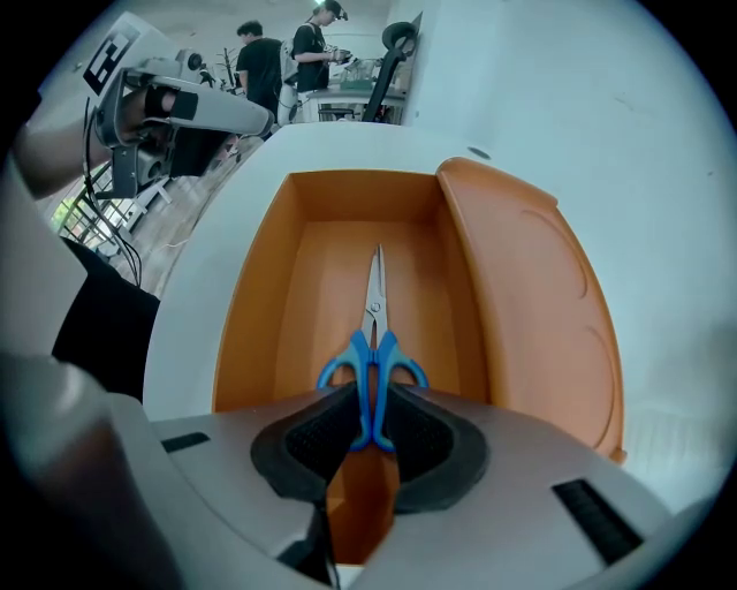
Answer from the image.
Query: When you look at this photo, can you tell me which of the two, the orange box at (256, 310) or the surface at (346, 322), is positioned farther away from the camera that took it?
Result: The surface at (346, 322)
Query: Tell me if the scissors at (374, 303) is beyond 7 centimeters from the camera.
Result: Yep
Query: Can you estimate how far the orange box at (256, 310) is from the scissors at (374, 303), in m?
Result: 0.094 meters
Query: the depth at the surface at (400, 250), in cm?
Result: 17.6 centimeters
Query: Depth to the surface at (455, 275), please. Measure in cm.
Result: 14.3 centimeters
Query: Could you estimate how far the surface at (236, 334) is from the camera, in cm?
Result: 9.2 centimeters
